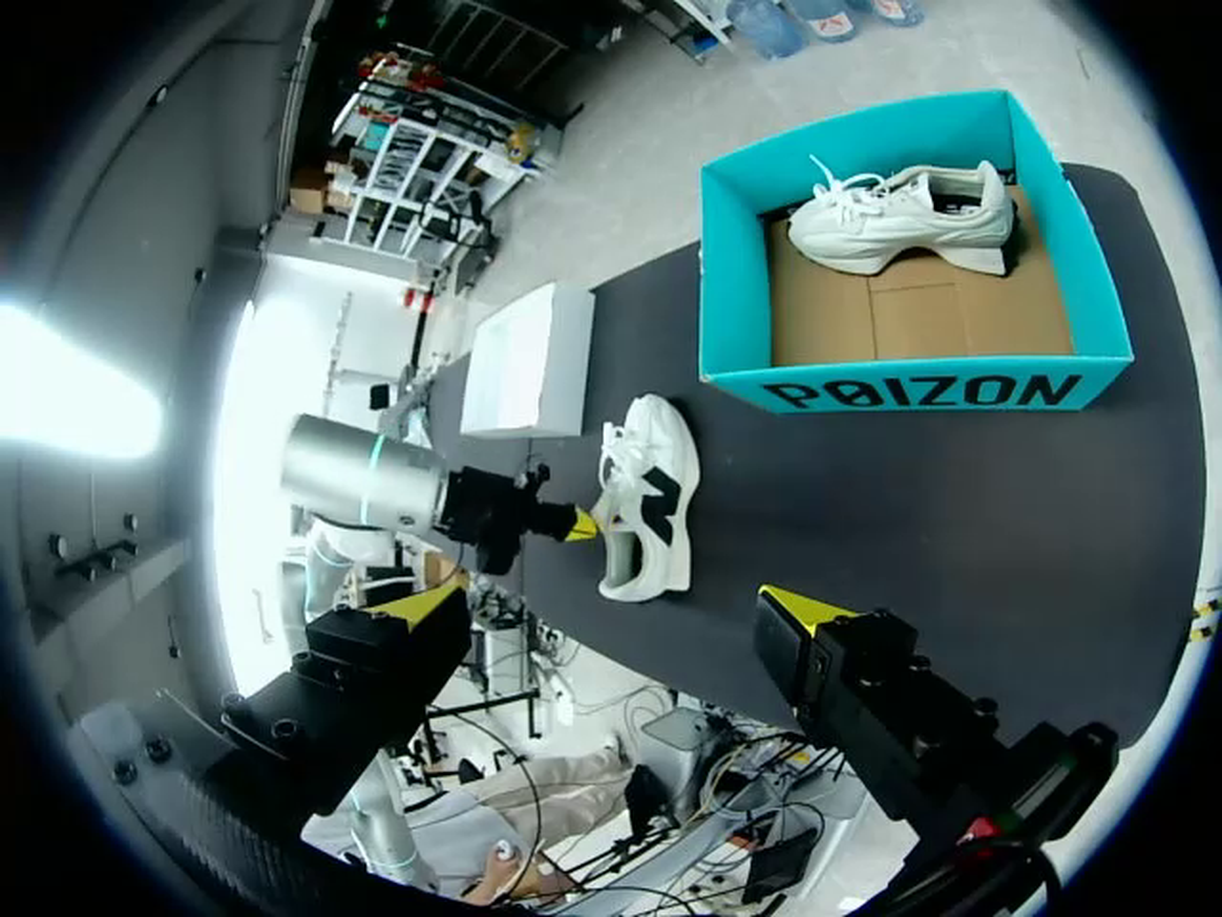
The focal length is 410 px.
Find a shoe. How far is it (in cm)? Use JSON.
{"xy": [646, 467], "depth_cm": 53.7}
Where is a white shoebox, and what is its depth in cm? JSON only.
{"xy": [527, 367], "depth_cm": 92.6}
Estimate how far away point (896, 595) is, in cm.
33.6
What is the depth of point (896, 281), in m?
0.353
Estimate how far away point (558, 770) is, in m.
1.209
